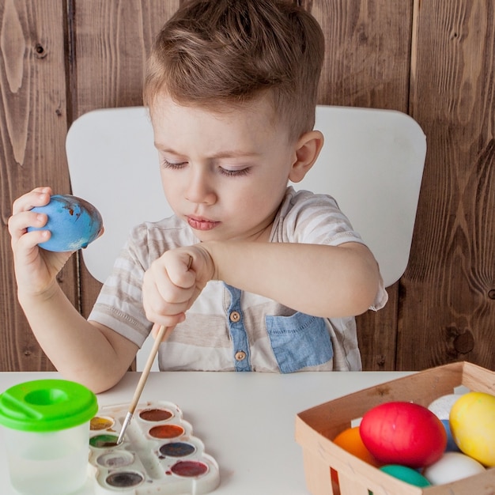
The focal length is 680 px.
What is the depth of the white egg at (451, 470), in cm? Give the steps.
Endpoints: (424, 476), (474, 460)
Actual span ≈ 4.5 cm
Span in pixels = √((474 − 424)² + (476 − 460)²) = 52 px
Distance from the camera = focal length × actual span / span in pixels = 680 × 4.5 / 52 = 58.8 cm
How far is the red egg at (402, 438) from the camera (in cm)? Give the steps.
Endpoints: (359, 434), (446, 434)
Actual span ≈ 7.5 cm
Span in pixels = 446 − 359 = 87 px
Distance from the camera = focal length × actual span / span in pixels = 680 × 7.5 / 87 = 58.6 cm
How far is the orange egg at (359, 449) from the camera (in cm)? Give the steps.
Endpoints: (354, 426), (376, 467)
Actual span ≈ 4.2 cm
Span in pixels = √((376 − 354)² + (467 − 426)²) = 47 px
Distance from the camera = focal length × actual span / span in pixels = 680 × 4.2 / 47 = 60.8 cm
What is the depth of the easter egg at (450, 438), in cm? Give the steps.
Endpoints: (447, 419), (452, 452)
Actual span ≈ 3.0 cm
Span in pixels = √((452 − 447)² + (452 − 419)²) = 33 px
Distance from the camera = focal length × actual span / span in pixels = 680 × 3.0 / 33 = 61.8 cm
